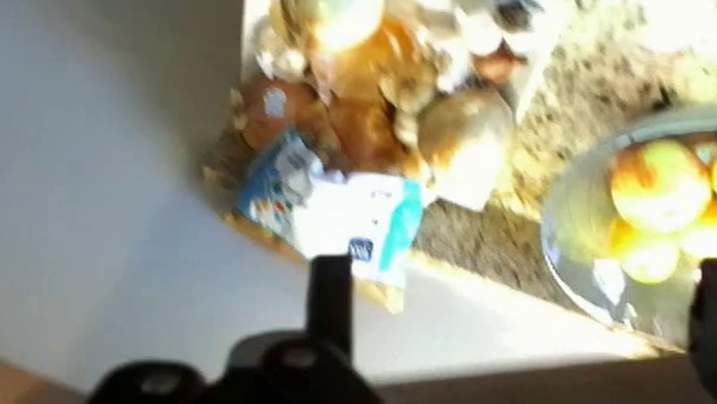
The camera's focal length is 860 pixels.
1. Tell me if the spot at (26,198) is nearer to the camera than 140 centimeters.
yep
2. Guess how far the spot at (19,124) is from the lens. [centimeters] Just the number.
89
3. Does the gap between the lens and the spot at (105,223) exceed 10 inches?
yep
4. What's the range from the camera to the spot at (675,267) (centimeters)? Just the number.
82
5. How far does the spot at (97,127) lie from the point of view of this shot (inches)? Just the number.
36
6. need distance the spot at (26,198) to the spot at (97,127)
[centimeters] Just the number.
11
